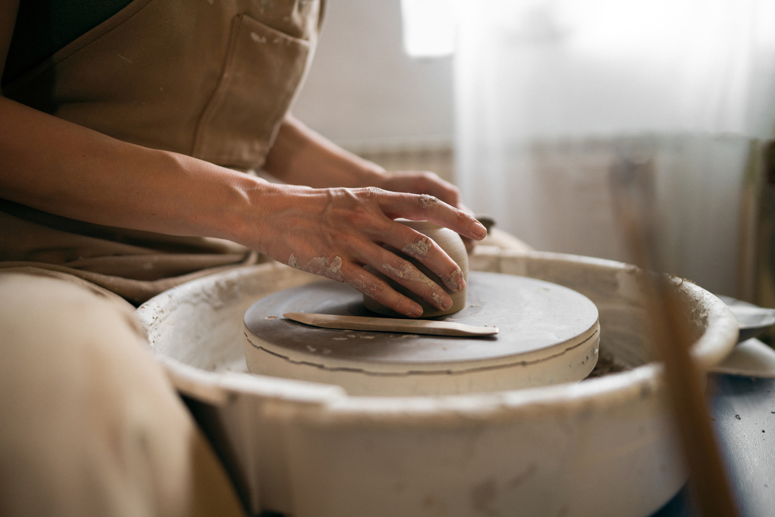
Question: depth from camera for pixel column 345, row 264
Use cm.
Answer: ~42.1 cm

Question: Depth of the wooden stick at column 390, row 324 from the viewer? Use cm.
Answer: ~42.1 cm

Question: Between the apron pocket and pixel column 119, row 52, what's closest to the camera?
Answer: pixel column 119, row 52

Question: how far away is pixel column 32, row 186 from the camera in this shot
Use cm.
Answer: ~41.9 cm

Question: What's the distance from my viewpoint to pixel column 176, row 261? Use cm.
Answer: ~54.7 cm

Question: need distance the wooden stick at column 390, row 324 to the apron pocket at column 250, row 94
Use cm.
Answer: ~27.8 cm

